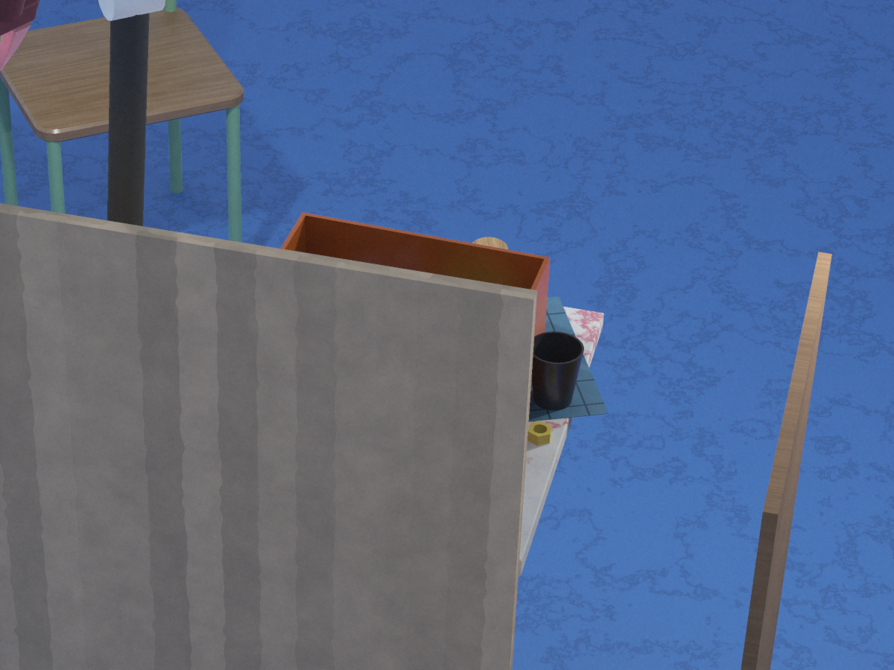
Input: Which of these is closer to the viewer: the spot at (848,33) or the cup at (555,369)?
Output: The cup at (555,369)
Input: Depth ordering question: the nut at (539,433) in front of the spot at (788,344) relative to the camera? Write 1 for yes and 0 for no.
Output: 1
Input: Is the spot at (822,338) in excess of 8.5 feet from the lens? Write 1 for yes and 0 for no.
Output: 1
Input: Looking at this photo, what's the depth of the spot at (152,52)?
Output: About 17.0 feet
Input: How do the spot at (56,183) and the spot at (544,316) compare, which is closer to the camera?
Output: The spot at (544,316)
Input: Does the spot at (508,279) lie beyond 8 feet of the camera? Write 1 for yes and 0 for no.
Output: 1
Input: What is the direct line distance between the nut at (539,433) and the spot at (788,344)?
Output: About 5.8 feet
